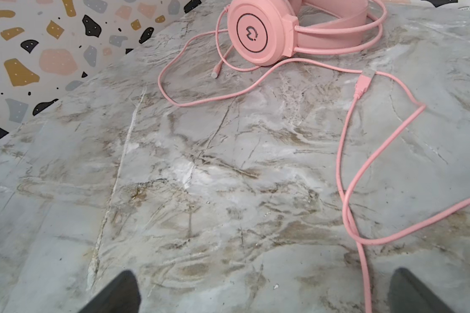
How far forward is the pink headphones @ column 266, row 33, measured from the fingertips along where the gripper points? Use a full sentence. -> The along-axis distance from the fingertips to the pink headphones @ column 266, row 33 works out to 32.1 cm.
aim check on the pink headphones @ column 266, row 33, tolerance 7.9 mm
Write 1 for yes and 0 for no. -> 0
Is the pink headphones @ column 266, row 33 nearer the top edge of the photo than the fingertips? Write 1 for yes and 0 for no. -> 1.
